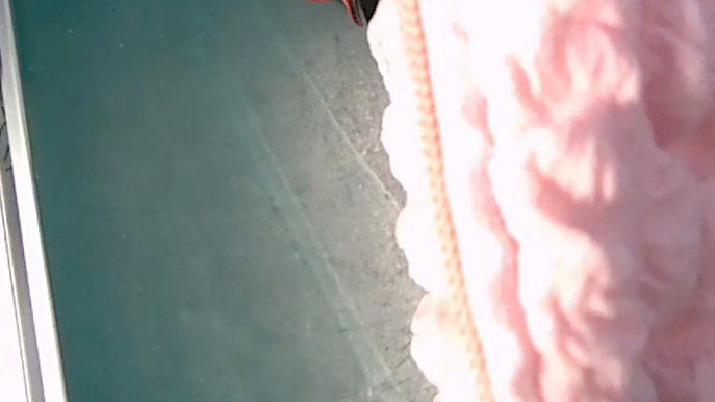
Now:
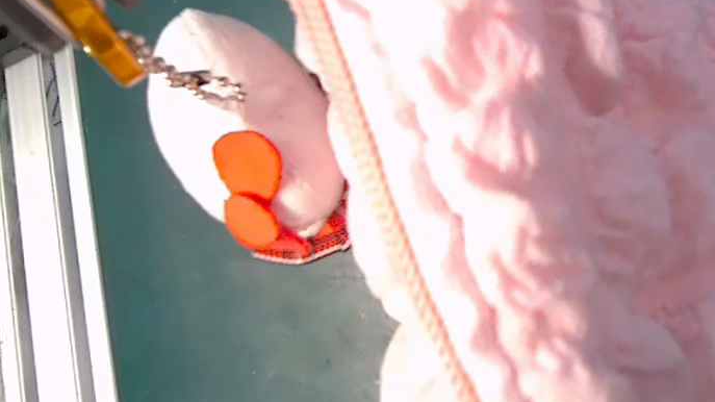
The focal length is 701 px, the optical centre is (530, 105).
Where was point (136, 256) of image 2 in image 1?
[89, 305]
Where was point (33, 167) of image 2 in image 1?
out of view
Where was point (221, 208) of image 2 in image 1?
moved
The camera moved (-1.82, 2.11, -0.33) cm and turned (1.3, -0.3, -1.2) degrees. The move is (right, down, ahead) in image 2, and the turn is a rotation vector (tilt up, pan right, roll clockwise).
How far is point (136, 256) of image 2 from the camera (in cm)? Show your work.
In image 1: (89, 305)
Lens distortion: small, but non-square pixels can throw off triangulation
Estimated depth ≈ 28.9 cm
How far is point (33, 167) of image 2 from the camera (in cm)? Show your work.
In image 1: out of view, so can't triangulate
Estimated depth ≈ 31.4 cm
